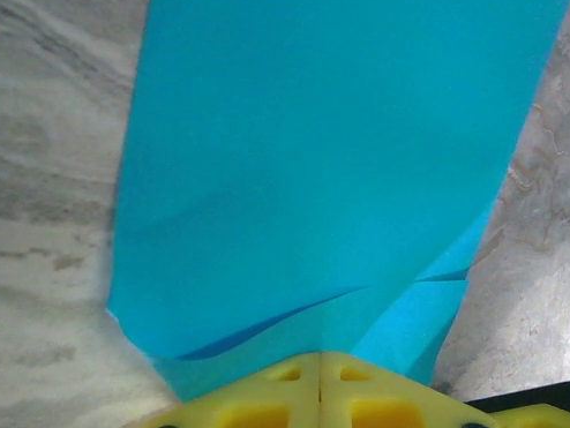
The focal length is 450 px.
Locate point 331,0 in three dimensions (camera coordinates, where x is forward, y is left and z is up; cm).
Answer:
(6.7, -0.7, 3.2)

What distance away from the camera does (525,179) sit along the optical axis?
13.9 centimetres

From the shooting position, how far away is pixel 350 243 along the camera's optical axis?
8.8cm

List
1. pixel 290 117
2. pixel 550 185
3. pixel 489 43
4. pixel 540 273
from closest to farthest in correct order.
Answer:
pixel 290 117 < pixel 489 43 < pixel 550 185 < pixel 540 273

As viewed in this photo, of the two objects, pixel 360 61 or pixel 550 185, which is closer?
pixel 360 61

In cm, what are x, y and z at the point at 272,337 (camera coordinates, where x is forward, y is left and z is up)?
(8.2, 0.2, -2.2)

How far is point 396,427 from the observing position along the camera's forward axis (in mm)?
72

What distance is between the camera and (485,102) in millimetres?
105

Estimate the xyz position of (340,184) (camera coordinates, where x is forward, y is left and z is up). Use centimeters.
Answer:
(8.1, -1.0, 0.5)

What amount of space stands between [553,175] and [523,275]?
3.9cm

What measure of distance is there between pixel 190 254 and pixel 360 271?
0.131 feet

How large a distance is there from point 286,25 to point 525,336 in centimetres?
18.5

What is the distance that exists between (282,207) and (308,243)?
0.034ft

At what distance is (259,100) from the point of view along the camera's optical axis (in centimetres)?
6.5

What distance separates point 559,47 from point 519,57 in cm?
3.0

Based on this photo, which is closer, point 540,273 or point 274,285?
point 274,285

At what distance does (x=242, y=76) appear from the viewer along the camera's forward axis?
0.062 meters

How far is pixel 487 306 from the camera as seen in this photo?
150mm

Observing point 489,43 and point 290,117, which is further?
point 489,43

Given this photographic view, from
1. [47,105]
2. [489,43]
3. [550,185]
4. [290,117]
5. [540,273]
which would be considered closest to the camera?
[47,105]

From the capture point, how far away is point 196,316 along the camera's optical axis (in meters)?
0.069

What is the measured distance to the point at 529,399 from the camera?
4.70 inches
